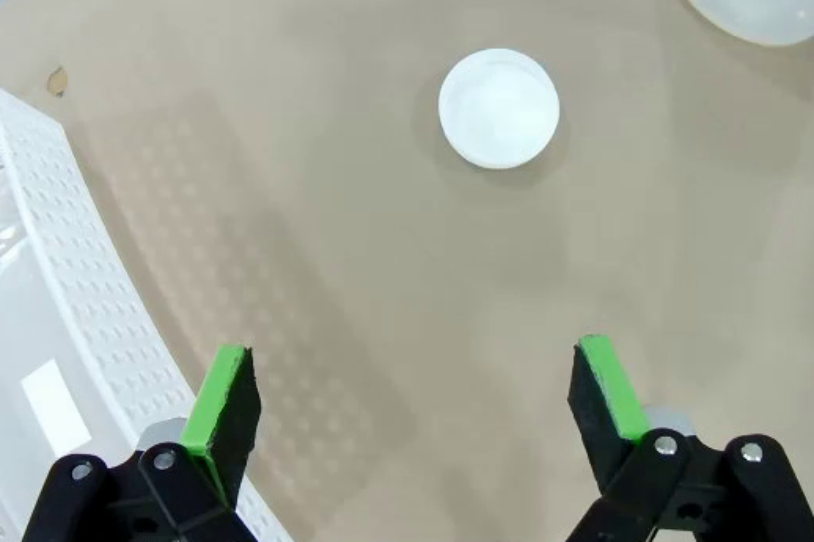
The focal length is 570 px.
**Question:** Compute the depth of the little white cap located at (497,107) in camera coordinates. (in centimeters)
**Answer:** ~24.8 cm

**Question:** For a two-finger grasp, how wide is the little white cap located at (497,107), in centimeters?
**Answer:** ~5.4 cm

